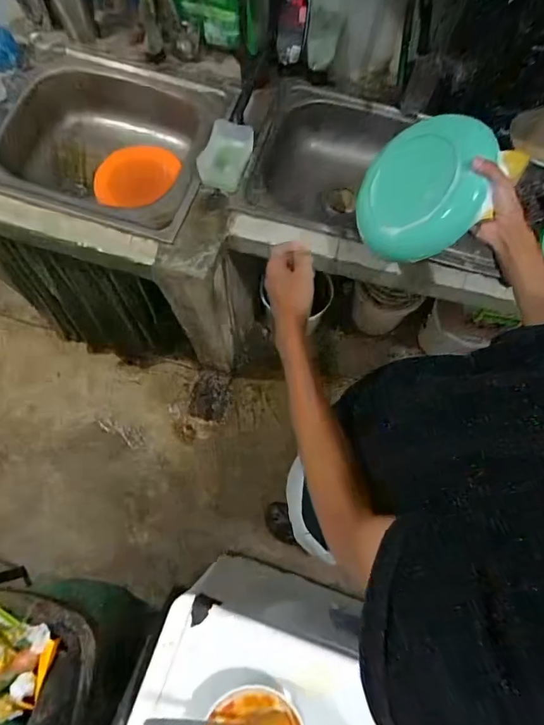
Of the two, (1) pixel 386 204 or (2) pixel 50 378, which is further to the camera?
(2) pixel 50 378

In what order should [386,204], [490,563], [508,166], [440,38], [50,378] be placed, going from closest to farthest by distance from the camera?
[490,563], [508,166], [386,204], [440,38], [50,378]

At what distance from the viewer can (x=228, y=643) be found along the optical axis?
587mm

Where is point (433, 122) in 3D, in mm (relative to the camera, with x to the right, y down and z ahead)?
(260, -386, 683)

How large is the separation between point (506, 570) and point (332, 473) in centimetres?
18.2

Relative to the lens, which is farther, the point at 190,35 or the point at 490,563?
the point at 190,35

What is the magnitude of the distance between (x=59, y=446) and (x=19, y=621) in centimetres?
76.6

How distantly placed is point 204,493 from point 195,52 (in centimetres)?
125.2

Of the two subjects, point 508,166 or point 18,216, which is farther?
point 18,216

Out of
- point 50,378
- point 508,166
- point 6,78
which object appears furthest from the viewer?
point 50,378

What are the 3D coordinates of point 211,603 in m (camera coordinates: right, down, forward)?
(-0.087, 0.349, 0.615)

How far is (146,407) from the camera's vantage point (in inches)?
57.69

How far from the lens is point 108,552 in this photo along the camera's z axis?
1.329 meters

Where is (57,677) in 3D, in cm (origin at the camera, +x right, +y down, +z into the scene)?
(-41.3, 60.6, 81.8)

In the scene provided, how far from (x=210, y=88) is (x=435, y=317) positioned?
0.729 metres

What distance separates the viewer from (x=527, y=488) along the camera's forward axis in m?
0.375

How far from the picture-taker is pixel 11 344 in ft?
5.119

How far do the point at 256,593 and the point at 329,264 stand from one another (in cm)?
84.3

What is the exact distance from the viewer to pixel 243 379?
1.508m

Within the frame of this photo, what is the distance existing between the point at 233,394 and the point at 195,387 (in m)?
0.136

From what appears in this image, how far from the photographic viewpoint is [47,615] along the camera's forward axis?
2.871 ft

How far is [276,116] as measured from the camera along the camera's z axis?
1.001 m

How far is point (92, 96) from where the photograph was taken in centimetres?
104.8
